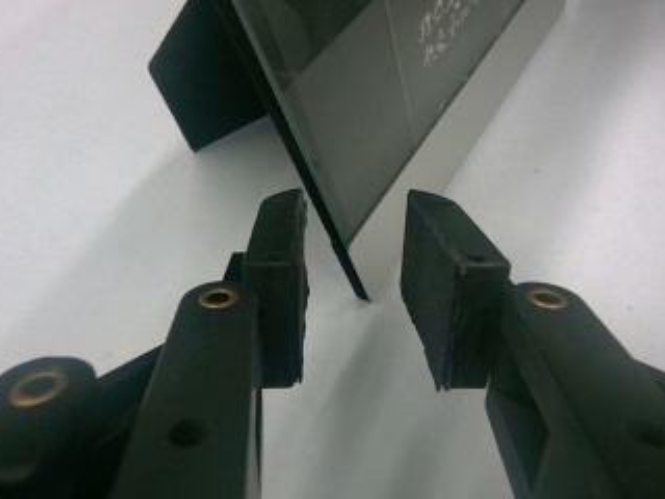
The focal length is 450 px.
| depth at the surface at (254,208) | 0.160m |
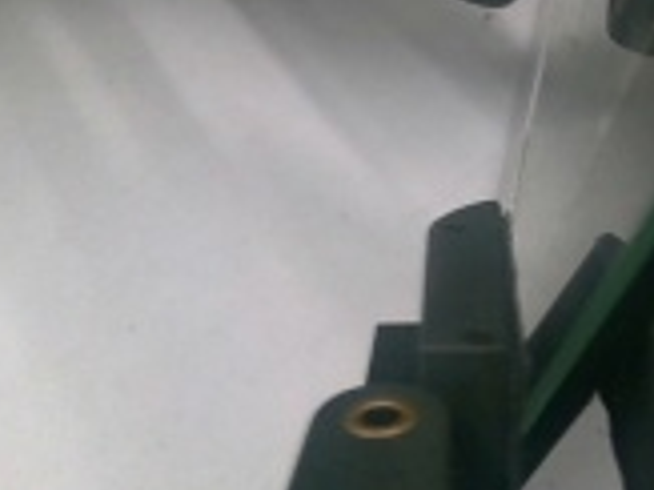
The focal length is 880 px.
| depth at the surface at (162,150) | 0.219m |
